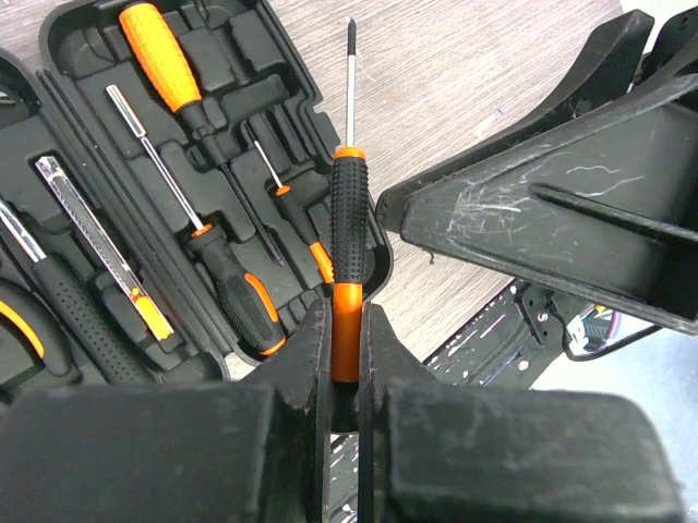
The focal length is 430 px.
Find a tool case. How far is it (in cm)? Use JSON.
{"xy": [257, 87], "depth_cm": 31.1}
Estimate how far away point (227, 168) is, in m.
0.286
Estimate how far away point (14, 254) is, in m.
0.247
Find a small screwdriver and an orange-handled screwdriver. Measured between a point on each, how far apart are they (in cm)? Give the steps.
Small screwdriver: pixel (291, 211), depth ≈ 30.4 cm
Orange-handled screwdriver: pixel (350, 173), depth ≈ 14.3 cm
Offset across the image ≈ 4.2 cm
Depth offset = 30.4 − 14.3 = 16.1 cm
Total distance = √(offset across the image² + depth offset²) = √(4.2² + 16.1²) = 16.6 cm
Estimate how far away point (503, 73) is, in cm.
43.1
